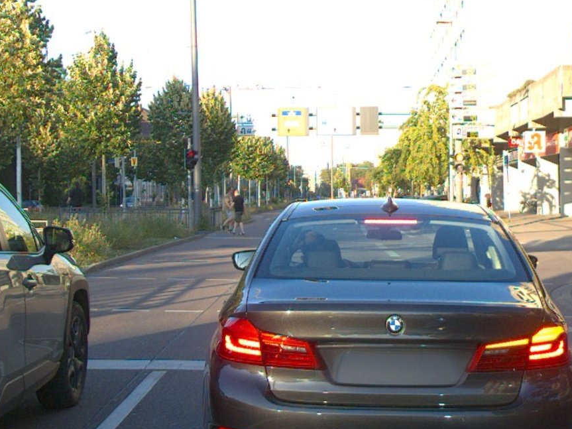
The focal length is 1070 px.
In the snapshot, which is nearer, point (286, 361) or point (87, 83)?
point (286, 361)

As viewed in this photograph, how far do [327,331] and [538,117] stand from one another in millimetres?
50095

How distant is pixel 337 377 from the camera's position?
15.0 ft

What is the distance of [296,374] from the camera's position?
456cm

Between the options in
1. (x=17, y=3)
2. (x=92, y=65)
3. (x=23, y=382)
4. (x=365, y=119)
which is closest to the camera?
(x=23, y=382)

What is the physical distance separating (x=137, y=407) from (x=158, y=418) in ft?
1.13

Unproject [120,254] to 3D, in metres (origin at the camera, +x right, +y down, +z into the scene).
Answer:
(-3.68, 0.85, 24.19)

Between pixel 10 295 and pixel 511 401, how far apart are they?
2.73 metres

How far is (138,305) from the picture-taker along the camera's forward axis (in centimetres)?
1471

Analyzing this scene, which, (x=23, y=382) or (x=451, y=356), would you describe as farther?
(x=23, y=382)

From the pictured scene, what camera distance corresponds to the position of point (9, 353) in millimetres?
5774

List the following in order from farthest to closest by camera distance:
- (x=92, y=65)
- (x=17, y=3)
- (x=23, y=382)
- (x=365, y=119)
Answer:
1. (x=365, y=119)
2. (x=92, y=65)
3. (x=17, y=3)
4. (x=23, y=382)

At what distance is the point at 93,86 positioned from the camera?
113 feet

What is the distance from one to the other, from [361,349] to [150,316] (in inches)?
355

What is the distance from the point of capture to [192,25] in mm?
44788

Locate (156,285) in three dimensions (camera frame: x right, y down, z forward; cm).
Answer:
(-214, 111, 1781)

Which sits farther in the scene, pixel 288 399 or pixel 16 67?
pixel 16 67

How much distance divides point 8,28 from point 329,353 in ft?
74.2

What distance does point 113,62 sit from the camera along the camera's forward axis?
3539cm

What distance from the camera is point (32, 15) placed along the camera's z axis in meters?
26.3

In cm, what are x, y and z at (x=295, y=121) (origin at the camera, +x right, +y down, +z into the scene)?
(68, -622, 7508)

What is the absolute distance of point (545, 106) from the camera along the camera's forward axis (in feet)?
167

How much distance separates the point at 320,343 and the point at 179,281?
14.1m
